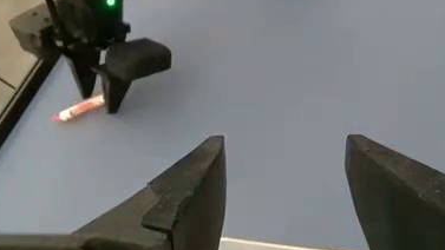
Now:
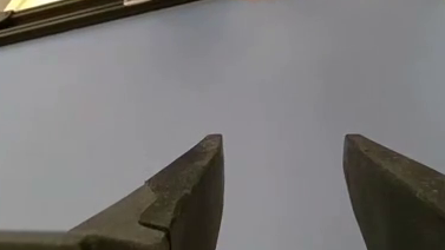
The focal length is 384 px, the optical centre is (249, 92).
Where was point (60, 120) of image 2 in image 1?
[185, 38]
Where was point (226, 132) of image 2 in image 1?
[355, 65]
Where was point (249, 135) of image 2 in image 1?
[382, 70]
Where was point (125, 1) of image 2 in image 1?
out of view
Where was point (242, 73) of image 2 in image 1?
[377, 5]
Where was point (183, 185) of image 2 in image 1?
on the gripper
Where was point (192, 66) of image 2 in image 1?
out of view
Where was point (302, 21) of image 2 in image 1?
out of view
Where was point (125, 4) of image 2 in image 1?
out of view
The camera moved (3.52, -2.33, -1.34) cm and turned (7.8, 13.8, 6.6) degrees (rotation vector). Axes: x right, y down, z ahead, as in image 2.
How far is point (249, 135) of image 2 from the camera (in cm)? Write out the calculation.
In image 1: (382, 70)
Lens distortion: small
Corrected for the turn = (382, 70) rotated by (-7.8, -13.8, -6.6) degrees = (284, 113)
Disparity in x = 284 - 249 = 35 px
Pixels from centre = 284 - 249 = 35 px
Depth = (focal length * move right - pixels from centre * move ahead) / disparity = (384 * 3.52 - 35 * (-1.34)) / 35 = (1351.68 - (-46.9)) / 35 = 1398.58 / 35 = 40.0 cm
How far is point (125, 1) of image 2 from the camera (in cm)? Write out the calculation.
In image 1: out of view, so can't triangulate
Depth: about 60.0 cm
